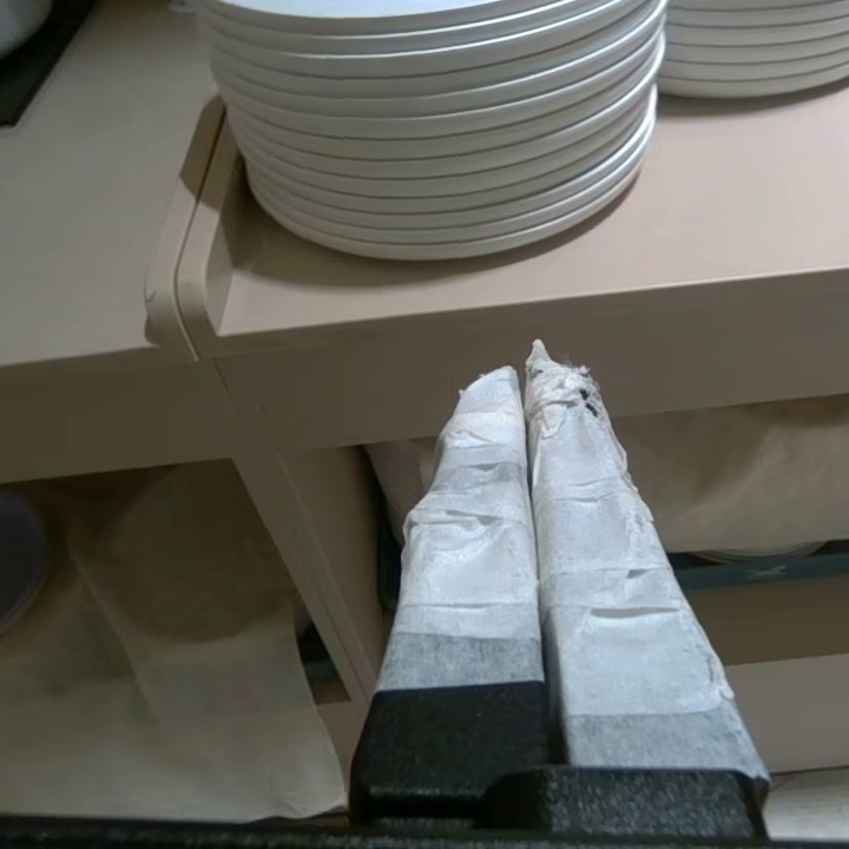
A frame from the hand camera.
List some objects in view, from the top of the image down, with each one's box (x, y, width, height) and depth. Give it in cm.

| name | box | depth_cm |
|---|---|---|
| white plate | [206, 0, 441, 78] | 30.7 |
| white plate | [217, 38, 446, 101] | 35.7 |
| white plate | [223, 44, 439, 115] | 36.0 |
| white plate | [248, 88, 408, 127] | 36.8 |
| white plate | [229, 110, 409, 69] | 35.6 |
| white plate | [252, 111, 402, 121] | 38.6 |

